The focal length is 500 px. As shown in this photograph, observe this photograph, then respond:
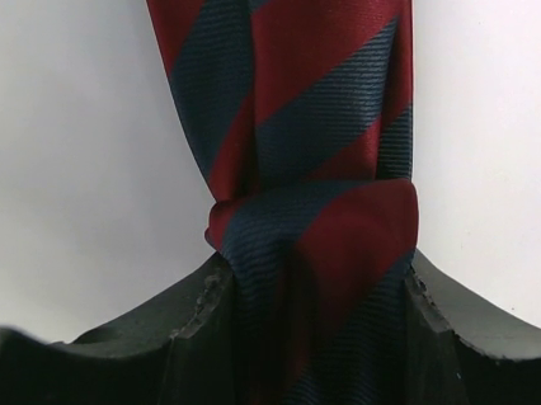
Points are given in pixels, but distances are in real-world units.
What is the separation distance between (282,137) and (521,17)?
6.7cm

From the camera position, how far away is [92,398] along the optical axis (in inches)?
1.87

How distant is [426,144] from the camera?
131 millimetres

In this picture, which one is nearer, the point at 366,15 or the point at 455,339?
the point at 455,339

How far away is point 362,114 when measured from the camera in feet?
0.349

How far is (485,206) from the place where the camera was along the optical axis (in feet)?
0.457

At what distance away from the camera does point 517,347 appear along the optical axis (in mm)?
59

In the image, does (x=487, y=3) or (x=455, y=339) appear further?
(x=487, y=3)

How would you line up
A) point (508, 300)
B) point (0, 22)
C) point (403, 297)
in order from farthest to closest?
point (508, 300) > point (0, 22) > point (403, 297)

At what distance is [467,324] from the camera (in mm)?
75

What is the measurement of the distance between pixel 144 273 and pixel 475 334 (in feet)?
0.373

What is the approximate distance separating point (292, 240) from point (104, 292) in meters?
0.086

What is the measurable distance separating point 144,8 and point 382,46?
5.9cm

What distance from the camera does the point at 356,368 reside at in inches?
4.24

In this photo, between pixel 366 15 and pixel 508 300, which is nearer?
pixel 366 15

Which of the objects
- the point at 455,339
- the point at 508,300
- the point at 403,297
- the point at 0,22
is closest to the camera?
the point at 455,339

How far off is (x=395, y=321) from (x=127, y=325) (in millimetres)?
53

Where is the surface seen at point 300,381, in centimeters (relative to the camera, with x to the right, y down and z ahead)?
(0.7, 4.0, 11.0)

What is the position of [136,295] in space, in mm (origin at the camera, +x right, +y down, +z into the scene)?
(-42, 30, 164)

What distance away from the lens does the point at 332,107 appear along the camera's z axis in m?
0.106

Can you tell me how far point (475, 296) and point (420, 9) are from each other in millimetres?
70

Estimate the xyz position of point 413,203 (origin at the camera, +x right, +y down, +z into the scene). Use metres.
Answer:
(0.033, 0.000, 0.110)

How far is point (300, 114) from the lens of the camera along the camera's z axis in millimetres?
108
